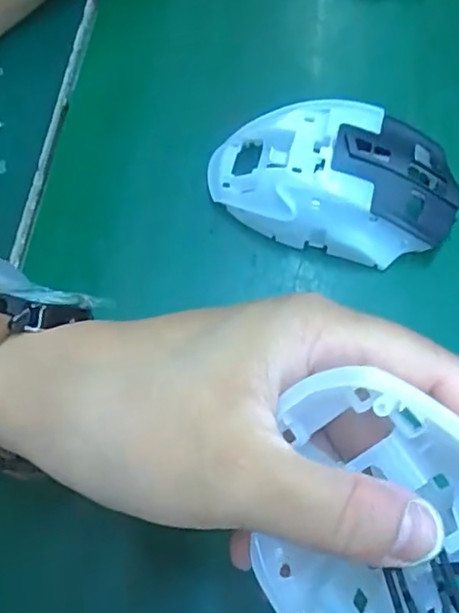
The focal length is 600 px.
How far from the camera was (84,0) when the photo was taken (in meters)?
0.346

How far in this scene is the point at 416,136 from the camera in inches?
10.93

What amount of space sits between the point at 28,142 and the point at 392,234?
0.186 m

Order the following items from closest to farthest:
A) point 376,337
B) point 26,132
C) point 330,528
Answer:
point 330,528
point 376,337
point 26,132

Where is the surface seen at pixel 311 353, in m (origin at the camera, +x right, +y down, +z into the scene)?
(0.021, 0.012, 0.152)

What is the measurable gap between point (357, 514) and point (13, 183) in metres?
0.242

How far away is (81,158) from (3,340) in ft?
0.678

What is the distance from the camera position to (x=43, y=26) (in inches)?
13.46

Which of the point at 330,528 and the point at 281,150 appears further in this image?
the point at 281,150

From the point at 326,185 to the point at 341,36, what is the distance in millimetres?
169

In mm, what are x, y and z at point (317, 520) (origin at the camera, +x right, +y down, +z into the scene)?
(20, 49, 135)

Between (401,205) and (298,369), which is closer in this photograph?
(298,369)

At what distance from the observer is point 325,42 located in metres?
0.381

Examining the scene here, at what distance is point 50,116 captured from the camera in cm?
31.9

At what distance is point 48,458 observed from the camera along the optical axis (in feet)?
0.487

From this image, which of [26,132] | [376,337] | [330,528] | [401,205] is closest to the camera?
[330,528]

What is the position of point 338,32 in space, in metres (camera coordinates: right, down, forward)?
(0.070, -0.173, 0.375)

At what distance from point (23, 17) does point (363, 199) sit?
0.219 m

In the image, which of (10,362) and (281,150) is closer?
(10,362)

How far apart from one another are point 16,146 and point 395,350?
234mm

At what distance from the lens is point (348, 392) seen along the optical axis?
152 mm

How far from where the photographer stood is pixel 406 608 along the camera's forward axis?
0.141 metres

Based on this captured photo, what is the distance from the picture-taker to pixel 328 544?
135mm
